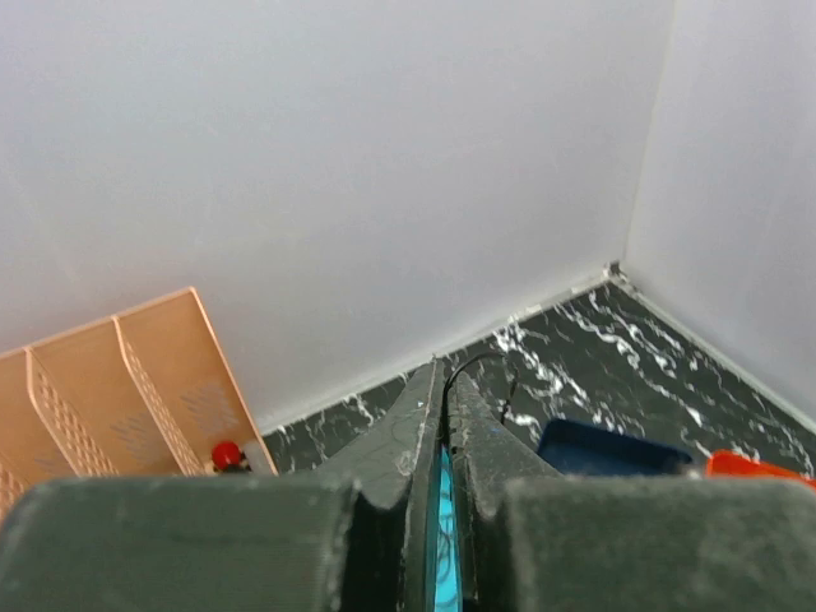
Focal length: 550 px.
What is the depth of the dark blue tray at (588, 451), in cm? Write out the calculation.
Physical size ≈ 17.4 cm
Opposite edges: (541, 440), (677, 474)
Size in pixels = sqrt((677 - 541)^2 + (474 - 440)^2) = 140 px
Depth = focal length * physical size / size in pixels = 550 * 17.4 / 140 = 68.4 cm
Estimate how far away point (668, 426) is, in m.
0.758
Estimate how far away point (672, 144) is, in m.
0.844
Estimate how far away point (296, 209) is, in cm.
65.7
